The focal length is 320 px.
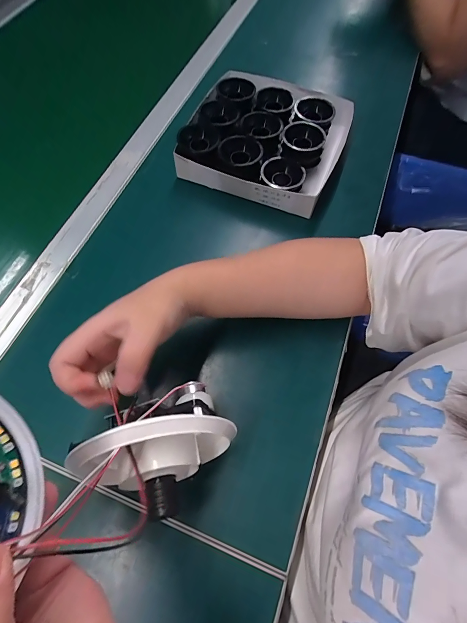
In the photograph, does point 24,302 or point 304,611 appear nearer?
point 304,611

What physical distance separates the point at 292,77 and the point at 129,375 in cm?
72.0

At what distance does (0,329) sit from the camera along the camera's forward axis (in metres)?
0.368

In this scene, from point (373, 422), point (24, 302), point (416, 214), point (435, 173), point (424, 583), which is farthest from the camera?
point (416, 214)

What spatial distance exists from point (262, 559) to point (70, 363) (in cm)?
23.3

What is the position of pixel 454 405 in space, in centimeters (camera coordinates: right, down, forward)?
(14.2, 6.0, 20.6)

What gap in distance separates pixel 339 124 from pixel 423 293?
1.237ft

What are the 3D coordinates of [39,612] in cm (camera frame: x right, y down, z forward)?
(-9.5, 14.7, 15.7)

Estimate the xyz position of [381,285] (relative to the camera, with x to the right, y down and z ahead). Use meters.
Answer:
(0.134, -0.024, 0.292)

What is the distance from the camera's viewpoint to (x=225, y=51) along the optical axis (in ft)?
2.320

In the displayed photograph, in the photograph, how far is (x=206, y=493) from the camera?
30.3 centimetres

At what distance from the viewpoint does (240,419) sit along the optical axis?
0.331 metres

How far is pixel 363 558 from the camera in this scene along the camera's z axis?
203mm

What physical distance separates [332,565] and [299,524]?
0.071m

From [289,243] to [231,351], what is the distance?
132mm

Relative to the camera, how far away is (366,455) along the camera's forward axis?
24.9 cm

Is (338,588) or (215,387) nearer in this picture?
(338,588)

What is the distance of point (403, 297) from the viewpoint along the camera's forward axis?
27.6 centimetres

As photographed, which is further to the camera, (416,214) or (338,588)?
(416,214)

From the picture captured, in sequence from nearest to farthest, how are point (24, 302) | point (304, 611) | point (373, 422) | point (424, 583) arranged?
point (424, 583)
point (373, 422)
point (304, 611)
point (24, 302)

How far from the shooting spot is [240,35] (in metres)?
0.660

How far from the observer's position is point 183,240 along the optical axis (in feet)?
1.569

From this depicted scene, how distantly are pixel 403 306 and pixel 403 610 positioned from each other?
20.5 centimetres
